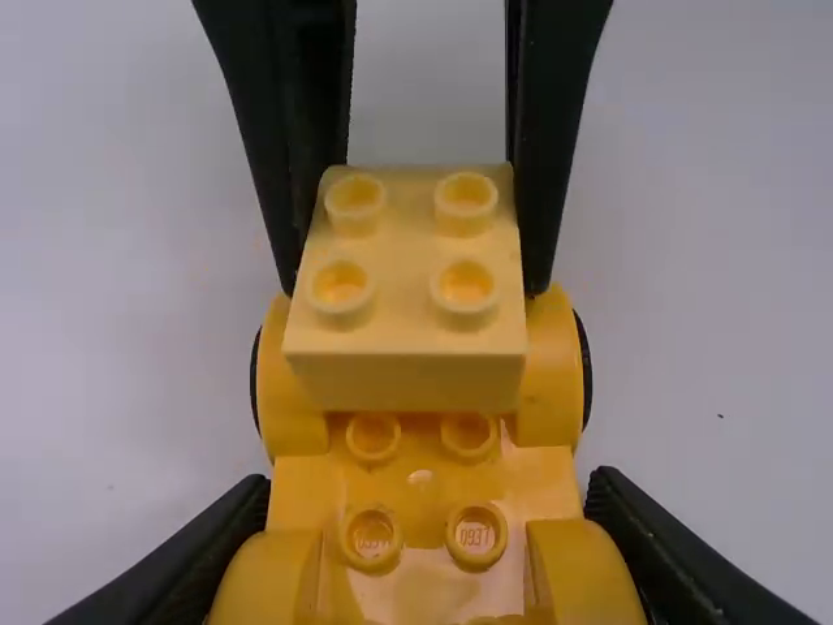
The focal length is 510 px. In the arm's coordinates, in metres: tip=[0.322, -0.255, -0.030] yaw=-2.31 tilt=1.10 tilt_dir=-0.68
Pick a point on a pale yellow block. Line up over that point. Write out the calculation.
Pale yellow block: at (408, 379)
Going straight down, the gripper lands at: (430, 501)
Error right in the picture: about 0.001 m
Error up in the picture: about 0.006 m
Picture right, in the arm's axes = (cos(yaw), sin(yaw)) = (cos(-2.31), sin(-2.31)) = (-0.674, -0.739)
Picture up, in the arm's axes = (-sin(yaw), cos(yaw)) = (0.739, -0.674)
Move = error right * picture right + error up * picture up = 0.001 * (-0.674, -0.739) + 0.006 * (0.739, -0.674) = (0.004, -0.005) m
Goal = tip + move = (0.322, -0.255) + (0.004, -0.005) = (0.326, -0.260) m
Length of the move = sqrt(0.004^2 + (-0.005)^2) = 0.006 m
Already lined up (within 0.02 m)? 0.006 < 0.02, so yes
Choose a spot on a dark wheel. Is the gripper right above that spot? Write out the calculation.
Dark wheel: at (586, 371)
Going straight down, the gripper lands at: (430, 501)
Error right in the picture: about 0.030 m
Error up in the picture: about 0.018 m
Picture right, in the arm's axes = (cos(yaw), sin(yaw)) = (cos(-2.31), sin(-2.31)) = (-0.674, -0.739)
Picture up, in the arm's axes = (-sin(yaw), cos(yaw)) = (0.739, -0.674)
Move = error right * picture right + error up * picture up = 0.030 * (-0.674, -0.739) + 0.018 * (0.739, -0.674) = (-0.007, -0.034) m
Goal = tip + move = (0.322, -0.255) + (-0.007, -0.034) = (0.315, -0.289) m
Length of the move = sqrt((-0.007)^2 + (-0.034)^2) = 0.035 m
Lined up (within 0.02 m)? 0.035 >= 0.02, so no
